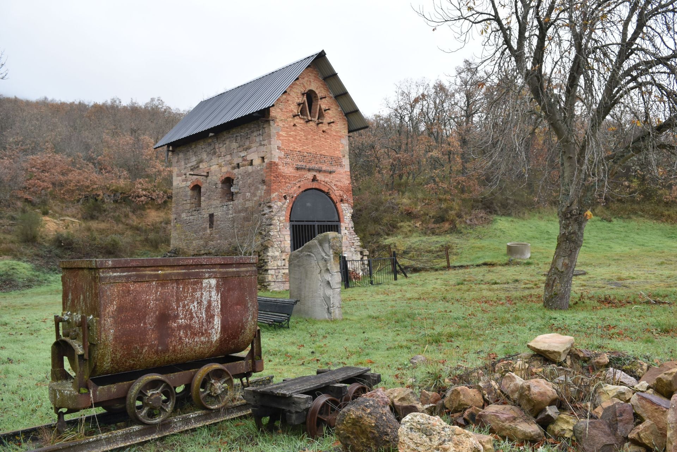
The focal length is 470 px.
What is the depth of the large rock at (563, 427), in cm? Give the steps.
Edge pixels: (546, 431), (579, 419)
Real size ≈ 28.2 cm
Apparent size = sqrt((579 - 546)^2 + (431 - 419)^2) = 35 px
Distance from the camera = focal length * real size / apparent size = 470 * 28.2 / 35 = 378.7 cm
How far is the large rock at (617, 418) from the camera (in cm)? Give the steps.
Edge pixels: (625, 402), (625, 439)
Real size ≈ 27.3 cm
Apparent size = 439 - 402 = 37 px
Distance from the camera = focal length * real size / apparent size = 470 * 27.3 / 37 = 346.8 cm
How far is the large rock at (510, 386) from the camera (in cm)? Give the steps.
Edge pixels: (518, 376), (510, 399)
Real size ≈ 22.4 cm
Apparent size = sqrt((518 - 510)^2 + (399 - 376)^2) = 24 px
Distance from the camera = focal length * real size / apparent size = 470 * 22.4 / 24 = 438.7 cm
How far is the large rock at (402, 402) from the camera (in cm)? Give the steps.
Edge pixels: (389, 388), (404, 417)
Real size ≈ 29.3 cm
Apparent size = sqrt((404 - 389)^2 + (417 - 388)^2) = 33 px
Distance from the camera = focal length * real size / apparent size = 470 * 29.3 / 33 = 417.3 cm
